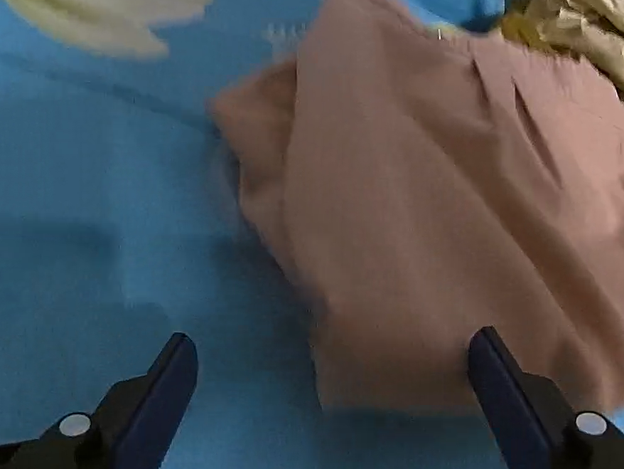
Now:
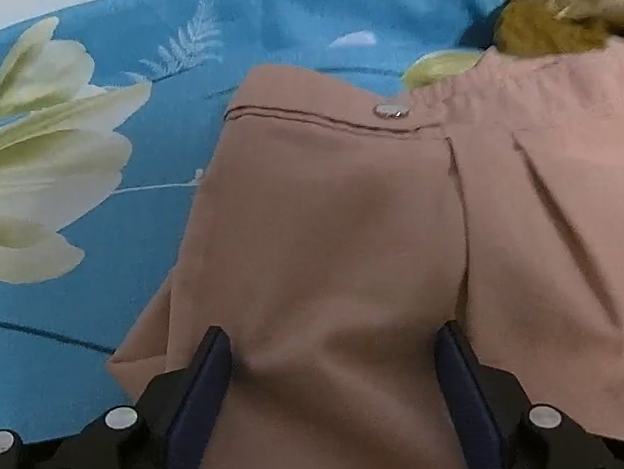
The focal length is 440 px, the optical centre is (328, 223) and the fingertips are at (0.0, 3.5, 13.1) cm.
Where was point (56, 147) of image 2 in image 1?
out of view
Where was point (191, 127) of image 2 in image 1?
out of view
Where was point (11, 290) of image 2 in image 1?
[91, 57]
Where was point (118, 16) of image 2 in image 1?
out of view
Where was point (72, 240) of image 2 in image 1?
[160, 39]
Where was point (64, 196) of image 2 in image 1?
[152, 8]
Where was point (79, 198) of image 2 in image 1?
[167, 13]
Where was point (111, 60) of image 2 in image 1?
out of view
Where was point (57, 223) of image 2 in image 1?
[145, 24]
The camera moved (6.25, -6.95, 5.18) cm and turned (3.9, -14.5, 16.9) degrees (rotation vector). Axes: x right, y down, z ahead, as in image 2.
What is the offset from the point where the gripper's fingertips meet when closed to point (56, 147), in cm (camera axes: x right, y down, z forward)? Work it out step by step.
In image 1: out of view, so can't triangulate
Depth ≈ 22.4 cm
Right of the camera ≈ -16.3 cm
Down from the camera ≈ -4.5 cm
From the fingertips = (right, down, depth) - fingertips = (-16.3, -4.5, 22.4) - (0.0, 3.5, 13.1) = (-16.3, -8.0, 9.3) cm
Between the fingers? no
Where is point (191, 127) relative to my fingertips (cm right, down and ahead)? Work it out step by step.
In image 1: out of view, so can't triangulate
Depth ≈ 23.0 cm
Right of the camera ≈ -7.6 cm
Down from the camera ≈ -5.3 cm
From the fingertips = (right, down, depth) - fingertips = (-7.6, -5.3, 23.0) - (0.0, 3.5, 13.1) = (-7.6, -8.8, 9.9) cm
Between the fingers? no
